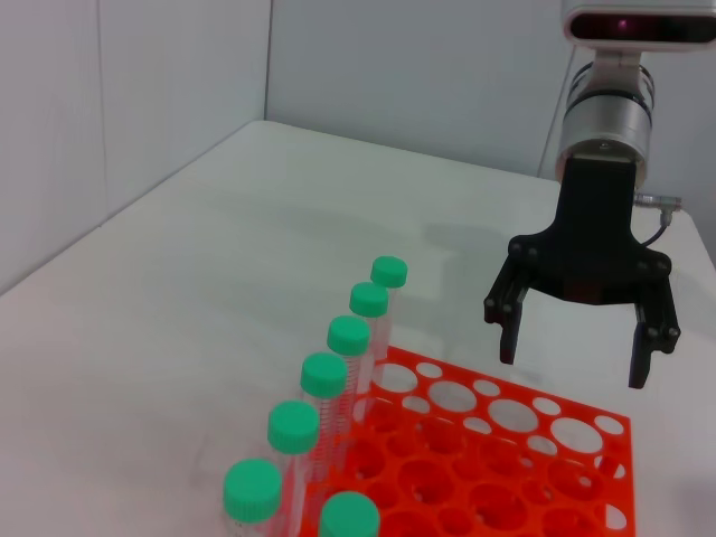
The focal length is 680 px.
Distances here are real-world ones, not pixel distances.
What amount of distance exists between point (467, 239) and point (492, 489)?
39.5 centimetres

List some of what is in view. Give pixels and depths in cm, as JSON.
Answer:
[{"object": "standing tubes", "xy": [348, 352], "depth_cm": 33.3}, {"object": "rack", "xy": [503, 449], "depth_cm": 37.4}]

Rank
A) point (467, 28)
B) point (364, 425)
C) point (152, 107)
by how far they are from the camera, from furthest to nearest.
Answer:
point (467, 28)
point (152, 107)
point (364, 425)

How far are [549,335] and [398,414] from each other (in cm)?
23.8

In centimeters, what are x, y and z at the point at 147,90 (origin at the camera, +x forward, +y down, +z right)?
(63.9, -16.9, -18.9)

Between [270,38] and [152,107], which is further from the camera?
[270,38]

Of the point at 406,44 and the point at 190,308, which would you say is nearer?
the point at 190,308

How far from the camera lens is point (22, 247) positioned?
1.739ft

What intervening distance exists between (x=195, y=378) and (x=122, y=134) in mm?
270

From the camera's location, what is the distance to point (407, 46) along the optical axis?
2.856 feet

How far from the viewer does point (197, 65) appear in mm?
723

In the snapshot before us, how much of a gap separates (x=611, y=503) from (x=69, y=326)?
373 millimetres

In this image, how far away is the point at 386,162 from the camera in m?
0.871

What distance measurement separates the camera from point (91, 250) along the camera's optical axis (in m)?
0.587

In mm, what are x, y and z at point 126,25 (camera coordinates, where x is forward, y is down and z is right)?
(579, -208, -188)

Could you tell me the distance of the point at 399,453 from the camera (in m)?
0.361

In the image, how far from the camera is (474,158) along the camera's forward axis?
922 millimetres

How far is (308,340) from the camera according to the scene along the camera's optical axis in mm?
521
